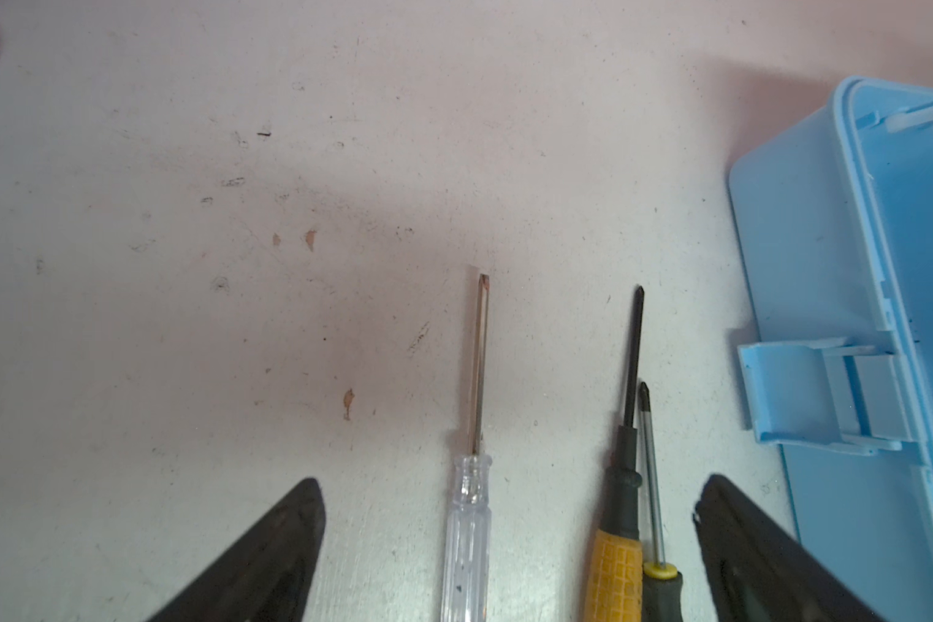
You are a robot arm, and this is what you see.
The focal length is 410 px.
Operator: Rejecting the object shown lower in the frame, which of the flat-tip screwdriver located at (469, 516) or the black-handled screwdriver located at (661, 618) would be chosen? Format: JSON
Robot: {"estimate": "the flat-tip screwdriver"}
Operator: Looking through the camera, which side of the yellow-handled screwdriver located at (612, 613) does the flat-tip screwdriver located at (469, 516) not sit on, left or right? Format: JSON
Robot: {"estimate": "right"}
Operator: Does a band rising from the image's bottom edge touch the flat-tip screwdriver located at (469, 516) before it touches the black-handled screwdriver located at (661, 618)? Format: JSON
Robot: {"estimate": "no"}
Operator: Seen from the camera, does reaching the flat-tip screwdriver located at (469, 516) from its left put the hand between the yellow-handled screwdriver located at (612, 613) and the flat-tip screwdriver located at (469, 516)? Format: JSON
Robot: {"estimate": "no"}
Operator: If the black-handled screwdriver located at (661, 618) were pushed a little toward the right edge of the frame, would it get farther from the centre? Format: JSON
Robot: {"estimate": "yes"}
